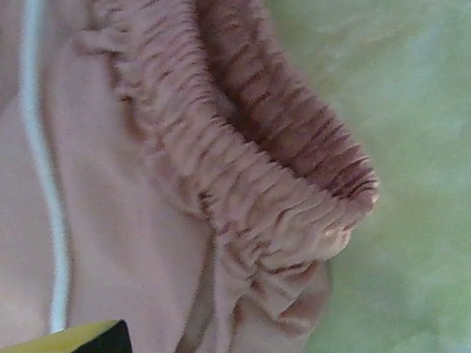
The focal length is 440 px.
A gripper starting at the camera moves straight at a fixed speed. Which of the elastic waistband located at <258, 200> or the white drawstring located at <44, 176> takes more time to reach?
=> The white drawstring.
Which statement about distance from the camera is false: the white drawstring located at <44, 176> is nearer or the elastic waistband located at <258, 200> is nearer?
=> The white drawstring is nearer.
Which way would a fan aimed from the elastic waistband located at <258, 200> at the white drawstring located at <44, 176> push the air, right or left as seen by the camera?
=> Left.
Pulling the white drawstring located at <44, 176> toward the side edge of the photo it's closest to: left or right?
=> Left.
